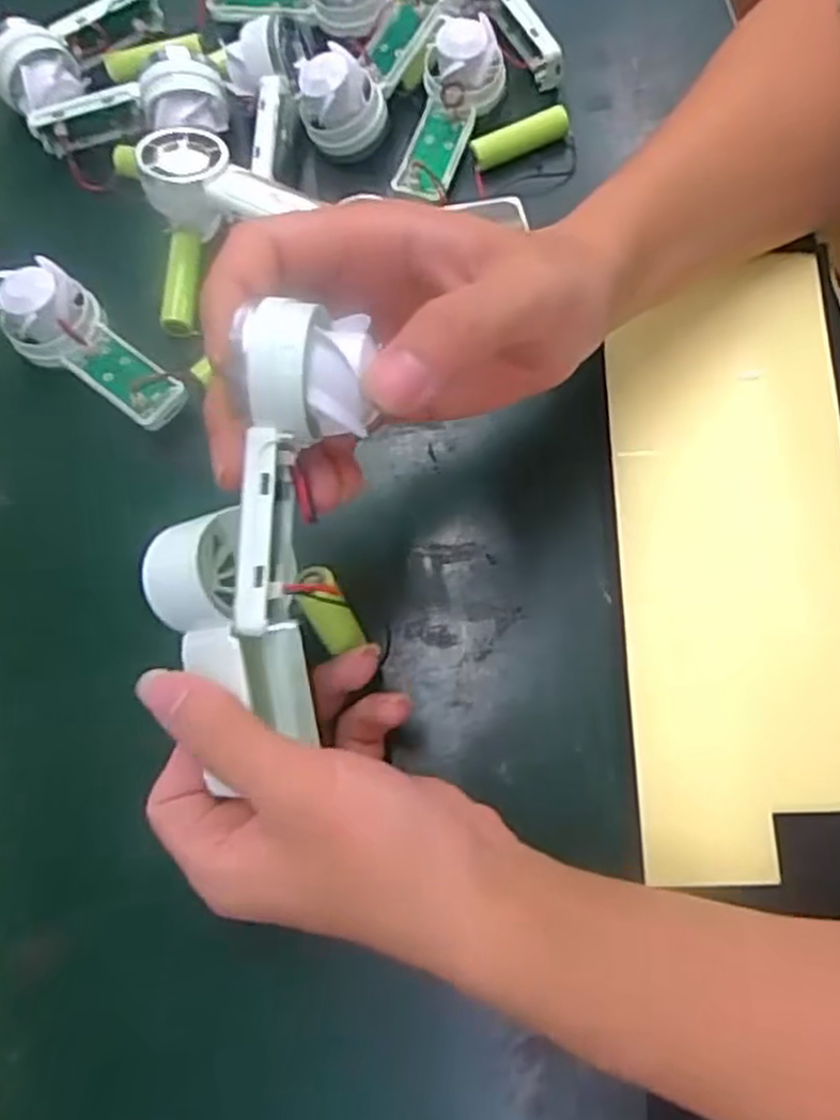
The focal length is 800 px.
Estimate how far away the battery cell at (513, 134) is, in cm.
39.0
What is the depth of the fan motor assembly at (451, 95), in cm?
38.6
